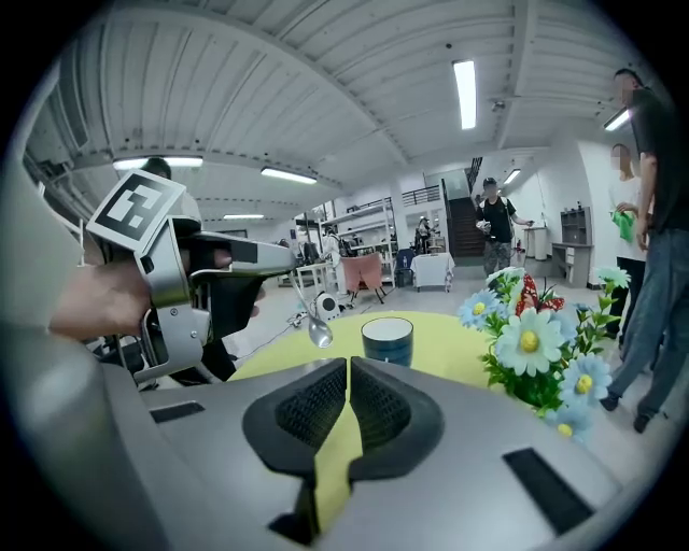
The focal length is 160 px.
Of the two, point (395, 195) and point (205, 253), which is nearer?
point (205, 253)

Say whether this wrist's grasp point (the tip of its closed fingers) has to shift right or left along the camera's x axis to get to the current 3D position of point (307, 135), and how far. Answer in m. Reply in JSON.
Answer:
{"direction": "left", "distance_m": 0.684}

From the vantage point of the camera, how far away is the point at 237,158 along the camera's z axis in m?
2.248

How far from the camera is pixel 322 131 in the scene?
87.20 inches

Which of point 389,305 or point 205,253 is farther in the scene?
point 389,305

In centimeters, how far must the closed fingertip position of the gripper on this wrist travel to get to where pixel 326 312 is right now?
223.2

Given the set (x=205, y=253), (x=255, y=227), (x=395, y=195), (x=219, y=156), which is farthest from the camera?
(x=255, y=227)

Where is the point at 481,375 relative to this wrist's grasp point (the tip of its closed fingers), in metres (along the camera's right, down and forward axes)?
(0.244, 0.120, 0.108)

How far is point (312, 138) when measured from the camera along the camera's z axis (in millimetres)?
2336

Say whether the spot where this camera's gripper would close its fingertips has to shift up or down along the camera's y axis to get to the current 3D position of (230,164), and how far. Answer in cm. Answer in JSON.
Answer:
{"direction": "up", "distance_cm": 206.8}

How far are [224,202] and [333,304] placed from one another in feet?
14.448

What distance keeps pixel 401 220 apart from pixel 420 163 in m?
1.537

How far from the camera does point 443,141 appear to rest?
2597 millimetres

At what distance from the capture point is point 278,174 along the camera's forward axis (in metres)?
2.683

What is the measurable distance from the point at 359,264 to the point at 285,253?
250.0 centimetres

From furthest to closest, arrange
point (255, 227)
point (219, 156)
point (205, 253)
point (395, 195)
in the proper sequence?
point (255, 227) → point (395, 195) → point (219, 156) → point (205, 253)

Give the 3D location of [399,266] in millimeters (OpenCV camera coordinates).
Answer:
(1218, -262, 3722)

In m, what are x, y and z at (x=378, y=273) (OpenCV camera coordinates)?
(0.509, -0.061, 2.699)

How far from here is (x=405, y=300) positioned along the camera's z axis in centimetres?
279.6

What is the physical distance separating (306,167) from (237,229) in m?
3.881

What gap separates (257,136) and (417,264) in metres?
3.550

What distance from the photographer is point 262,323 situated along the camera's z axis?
2.973m

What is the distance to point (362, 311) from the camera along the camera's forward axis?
8.707ft

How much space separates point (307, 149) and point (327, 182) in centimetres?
149.5

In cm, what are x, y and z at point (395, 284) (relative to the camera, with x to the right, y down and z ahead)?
(116.3, 17.4, 389.1)

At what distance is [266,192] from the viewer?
400.2 cm

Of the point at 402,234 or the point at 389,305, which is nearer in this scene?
the point at 389,305
